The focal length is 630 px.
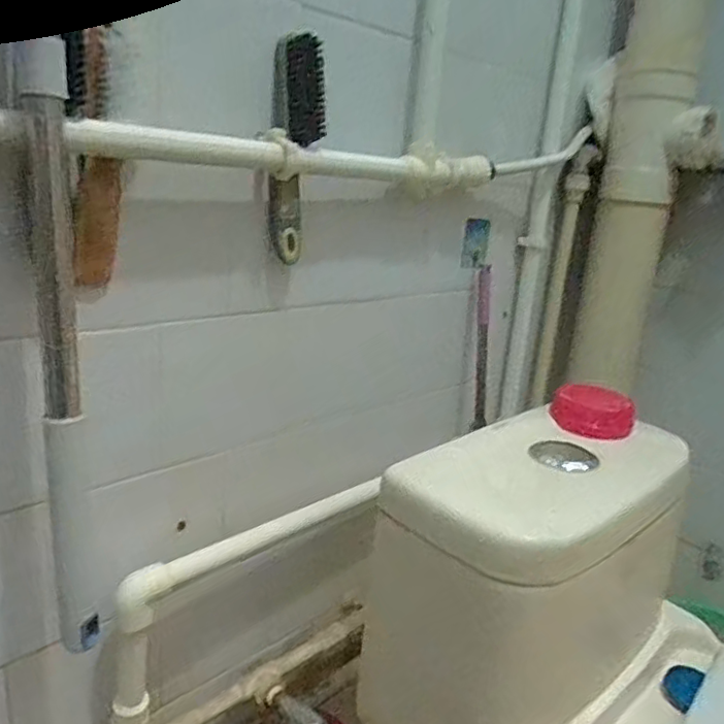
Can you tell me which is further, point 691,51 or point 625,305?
point 625,305

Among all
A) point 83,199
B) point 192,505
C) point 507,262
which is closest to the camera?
point 83,199

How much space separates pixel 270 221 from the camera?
25.12 inches

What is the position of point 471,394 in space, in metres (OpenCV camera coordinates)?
(0.167, 0.050, 0.953)

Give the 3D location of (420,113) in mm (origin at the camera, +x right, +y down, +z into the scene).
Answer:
(68, -289, 729)

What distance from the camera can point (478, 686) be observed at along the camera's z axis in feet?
1.886

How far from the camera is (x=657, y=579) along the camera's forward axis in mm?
728

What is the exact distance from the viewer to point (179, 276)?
633 mm

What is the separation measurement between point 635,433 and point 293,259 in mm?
427

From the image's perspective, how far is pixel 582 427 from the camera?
72.8cm

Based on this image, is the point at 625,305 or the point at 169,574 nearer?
the point at 169,574

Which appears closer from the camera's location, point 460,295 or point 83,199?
point 83,199

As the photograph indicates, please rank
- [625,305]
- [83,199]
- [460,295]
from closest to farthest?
[83,199]
[460,295]
[625,305]

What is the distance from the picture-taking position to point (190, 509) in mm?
676

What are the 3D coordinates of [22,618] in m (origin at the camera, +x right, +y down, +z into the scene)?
(-0.310, 0.234, 0.570)

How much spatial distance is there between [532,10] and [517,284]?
15.73 inches

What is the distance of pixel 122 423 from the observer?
599 millimetres

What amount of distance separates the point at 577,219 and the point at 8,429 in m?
0.881

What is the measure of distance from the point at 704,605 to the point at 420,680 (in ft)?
2.771

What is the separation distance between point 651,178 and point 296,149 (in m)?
0.724

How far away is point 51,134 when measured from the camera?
0.421 m

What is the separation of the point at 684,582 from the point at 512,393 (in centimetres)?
53.6

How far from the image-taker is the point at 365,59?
2.459ft
